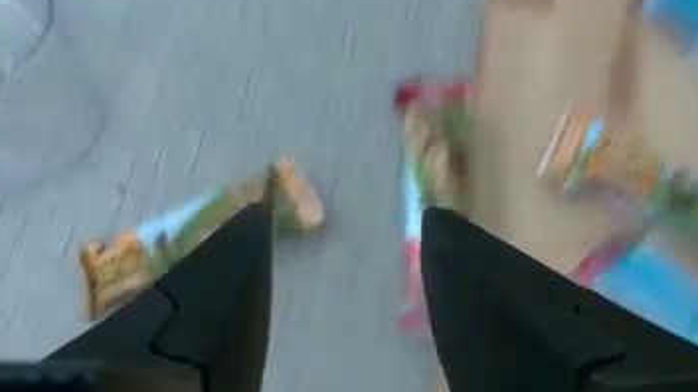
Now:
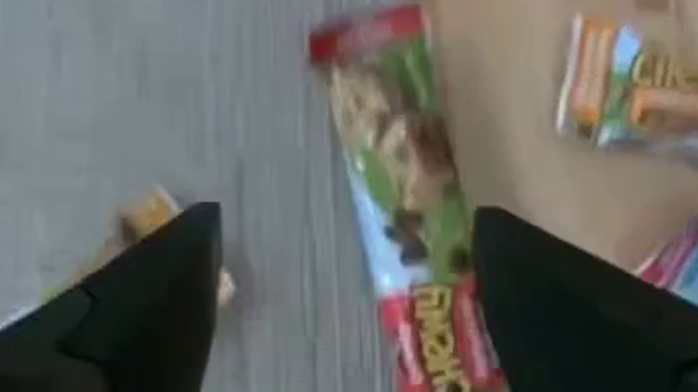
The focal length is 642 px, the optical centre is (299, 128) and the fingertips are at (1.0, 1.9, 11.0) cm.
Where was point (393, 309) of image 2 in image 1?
[412, 247]
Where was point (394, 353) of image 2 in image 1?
[408, 269]
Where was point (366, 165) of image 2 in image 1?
[415, 162]
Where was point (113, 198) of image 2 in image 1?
[267, 154]
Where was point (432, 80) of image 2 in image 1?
[464, 129]
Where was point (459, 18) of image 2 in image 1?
[491, 106]
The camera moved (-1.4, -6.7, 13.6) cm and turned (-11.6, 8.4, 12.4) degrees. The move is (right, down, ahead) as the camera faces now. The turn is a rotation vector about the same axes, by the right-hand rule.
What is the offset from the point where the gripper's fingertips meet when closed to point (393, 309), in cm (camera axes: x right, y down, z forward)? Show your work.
Match in image 1: (412, 247)
Lens distortion: small
Corrected for the turn = (412, 247) rotated by (11.6, -8.4, -12.4) degrees = (325, 99)
Disparity in y = 99 − 309 = -210 px
Pixels from centre = 99 − 128 = -29 px
Depth = (focal length × move down − pixels from centre × move ahead) / disparity = (642 × (-6.7) − (-29) × 13.6) / (-210) = (-4301.4 − (-394.4)) / (-210) = -3907 / (-210) = 18.6 cm
Right of the camera = (x − centre x) × depth / focal length = (393 − 299) × 18.6 / 642 = 2.7 cm
Down from the camera = (y − centre y) × depth / focal length = (309 − 128) × 18.6 / 642 = 5.2 cm
Offset = (right, down, depth) − fingertips = (2.7, 5.2, 18.6) − (1.0, 1.9, 11.0) = (1.7, 3.3, 7.6) cm
Between the fingers? no
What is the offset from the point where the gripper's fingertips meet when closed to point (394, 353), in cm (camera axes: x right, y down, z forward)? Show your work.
Match in image 1: (408, 269)
Lens distortion: small
Corrected for the turn = (408, 269) rotated by (11.6, -8.4, -12.4) degrees = (325, 121)
Disparity in y = 121 − 353 = -232 px
Pixels from centre = 121 − 128 = -7 px
Depth = (focal length × move down − pixels from centre × move ahead) / disparity = (642 × (-6.7) − (-7) × 13.6) / (-232) = (-4301.4 − (-95.2)) / (-232) = -4206.2 / (-232) = 18.1 cm
Right of the camera = (x − centre x) × depth / focal length = (394 − 299) × 18.1 / 642 = 2.7 cm
Down from the camera = (y − centre y) × depth / focal length = (353 − 128) × 18.1 / 642 = 6.3 cm
Offset = (right, down, depth) − fingertips = (2.7, 6.3, 18.1) − (1.0, 1.9, 11.0) = (1.7, 4.4, 7.1) cm
Between the fingers? no
